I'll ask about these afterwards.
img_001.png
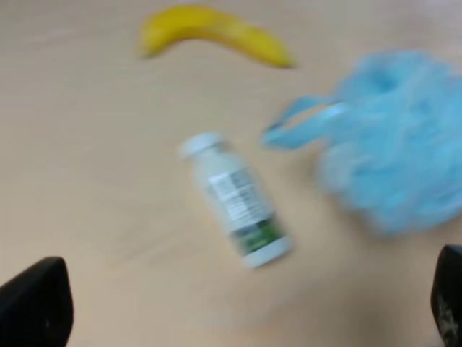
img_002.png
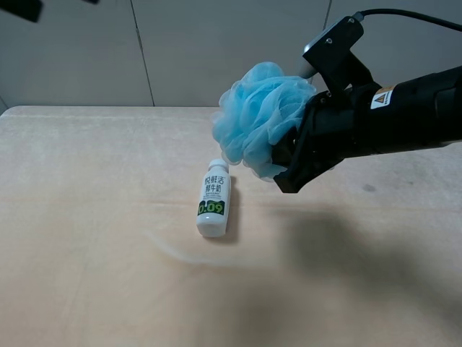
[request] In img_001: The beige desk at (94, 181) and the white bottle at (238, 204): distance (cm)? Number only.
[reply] 14.6
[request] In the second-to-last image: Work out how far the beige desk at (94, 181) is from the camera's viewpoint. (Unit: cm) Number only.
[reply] 43.9
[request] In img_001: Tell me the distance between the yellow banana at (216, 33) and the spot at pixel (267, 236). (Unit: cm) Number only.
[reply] 25.5
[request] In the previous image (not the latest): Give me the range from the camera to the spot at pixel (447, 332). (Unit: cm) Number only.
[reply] 11.5
